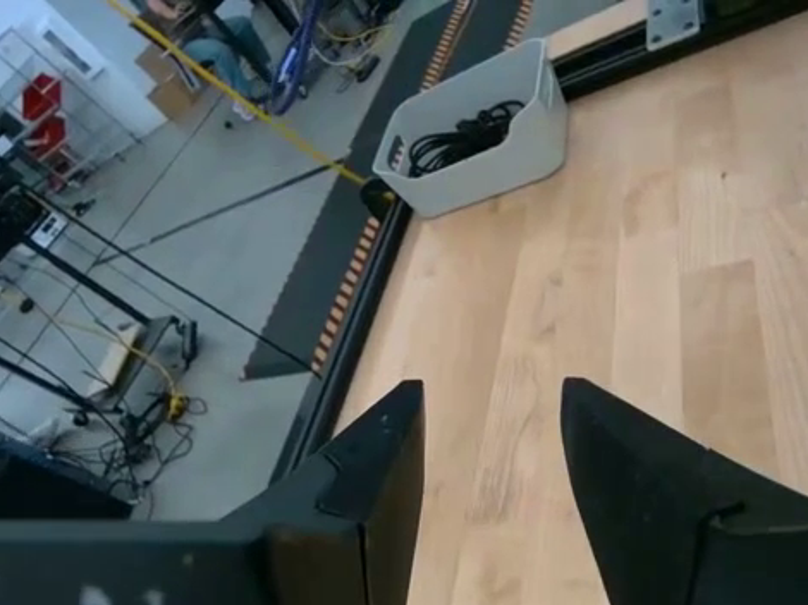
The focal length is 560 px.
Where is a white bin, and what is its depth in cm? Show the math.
Location: (480, 164)
Endpoints: (380, 178), (562, 97)
Span in the image = √((562 − 380)² + (178 − 97)²) = 199 px
Real span ≈ 20.5 cm
Distance from the camera = focal length × real span ÷ span in the image = 560 × 20.5 ÷ 199 = 57.7 cm
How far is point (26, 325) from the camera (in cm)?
314.7
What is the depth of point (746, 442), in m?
0.307
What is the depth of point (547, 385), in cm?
40.6
